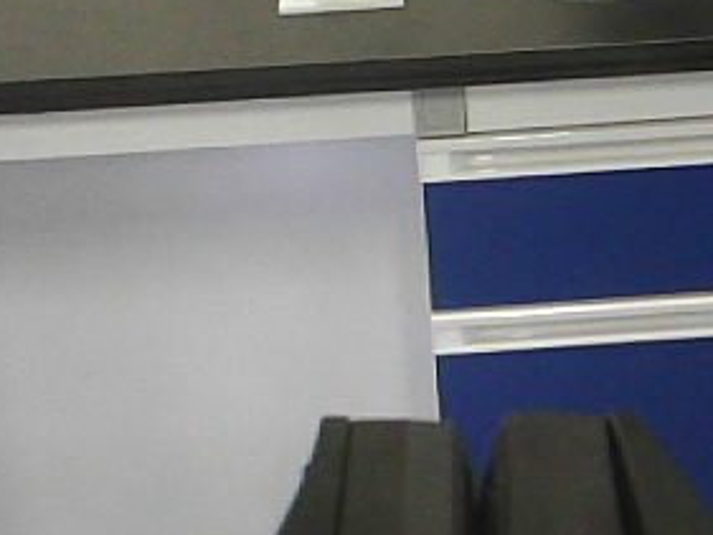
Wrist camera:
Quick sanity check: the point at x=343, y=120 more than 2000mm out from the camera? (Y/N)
N
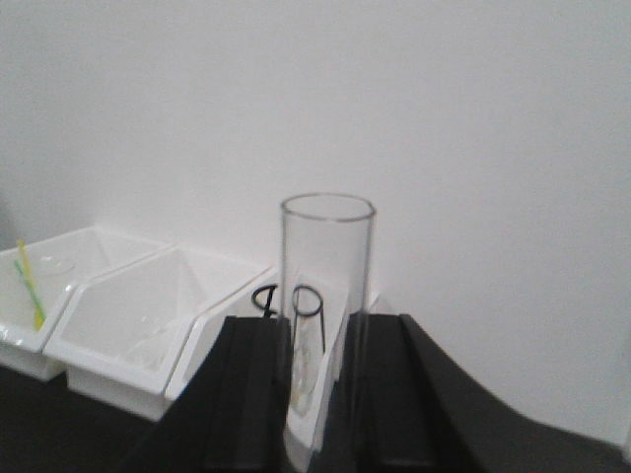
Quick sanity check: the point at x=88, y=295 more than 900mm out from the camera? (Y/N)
N
